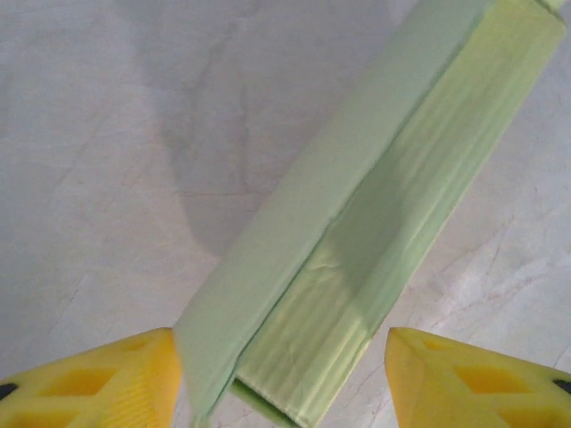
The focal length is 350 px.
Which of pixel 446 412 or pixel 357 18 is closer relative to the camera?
pixel 446 412

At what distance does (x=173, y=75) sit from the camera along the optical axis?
8.30 inches

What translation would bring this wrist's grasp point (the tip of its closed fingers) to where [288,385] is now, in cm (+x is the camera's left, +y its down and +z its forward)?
(-0.1, 1.1, 0.1)

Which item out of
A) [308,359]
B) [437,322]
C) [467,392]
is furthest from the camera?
[437,322]

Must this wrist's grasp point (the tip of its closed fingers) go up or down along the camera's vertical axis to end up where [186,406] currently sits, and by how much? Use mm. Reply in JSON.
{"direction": "down", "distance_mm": 69}

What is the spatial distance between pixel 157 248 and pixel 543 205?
231 millimetres

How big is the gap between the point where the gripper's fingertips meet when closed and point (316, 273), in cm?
2.2

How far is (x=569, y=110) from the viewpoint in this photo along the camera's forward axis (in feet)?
0.72

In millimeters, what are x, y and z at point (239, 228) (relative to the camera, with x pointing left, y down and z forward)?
(23, 8, 202)

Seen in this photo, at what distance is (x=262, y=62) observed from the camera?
214 mm

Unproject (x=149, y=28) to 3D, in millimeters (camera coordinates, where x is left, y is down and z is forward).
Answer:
(81, -115, 214)

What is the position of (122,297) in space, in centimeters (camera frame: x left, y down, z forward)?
(8.8, 4.6, 19.5)

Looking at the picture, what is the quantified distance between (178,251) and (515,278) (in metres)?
0.20

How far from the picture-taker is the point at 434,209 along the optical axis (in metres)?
0.11

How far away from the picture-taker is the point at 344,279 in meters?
0.10

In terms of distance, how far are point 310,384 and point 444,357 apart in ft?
0.12

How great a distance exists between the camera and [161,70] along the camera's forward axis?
21.1cm

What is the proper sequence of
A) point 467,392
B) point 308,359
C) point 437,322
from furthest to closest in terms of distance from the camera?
point 437,322 > point 308,359 > point 467,392

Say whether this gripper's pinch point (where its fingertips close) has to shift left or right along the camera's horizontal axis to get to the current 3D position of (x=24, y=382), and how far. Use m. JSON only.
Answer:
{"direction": "left", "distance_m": 0.048}

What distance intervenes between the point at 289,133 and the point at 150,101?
0.280 ft

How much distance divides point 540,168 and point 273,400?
0.22m

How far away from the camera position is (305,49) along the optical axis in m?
0.22

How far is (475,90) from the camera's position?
0.362 feet

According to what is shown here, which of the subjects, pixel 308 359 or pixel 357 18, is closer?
pixel 308 359

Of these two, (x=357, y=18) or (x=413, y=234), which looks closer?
(x=413, y=234)

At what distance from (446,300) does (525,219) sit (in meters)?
0.07

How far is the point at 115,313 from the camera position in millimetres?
194
